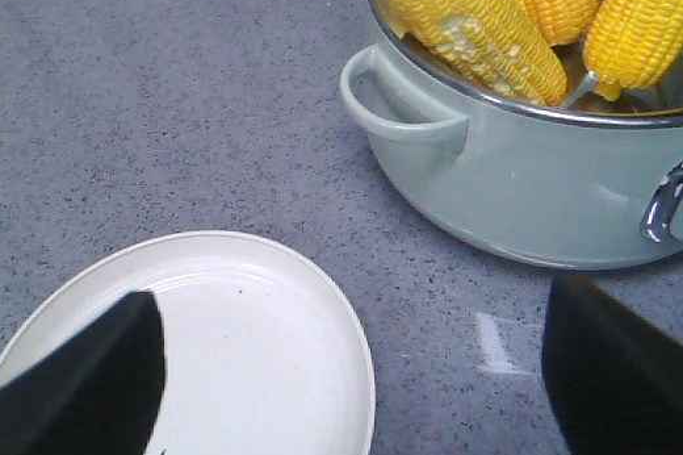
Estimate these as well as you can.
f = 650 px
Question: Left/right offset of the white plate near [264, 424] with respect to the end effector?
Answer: Left: 0.043 m

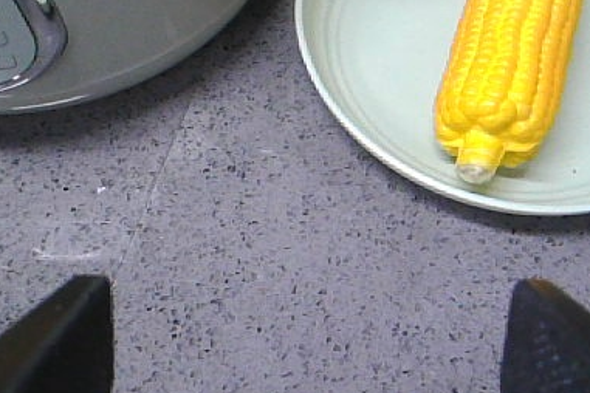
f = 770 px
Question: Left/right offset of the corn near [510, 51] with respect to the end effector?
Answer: Right: 0.078 m

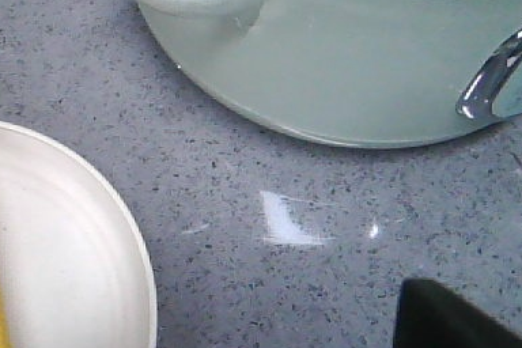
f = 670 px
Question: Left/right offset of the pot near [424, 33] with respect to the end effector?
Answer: Right: 0.089 m

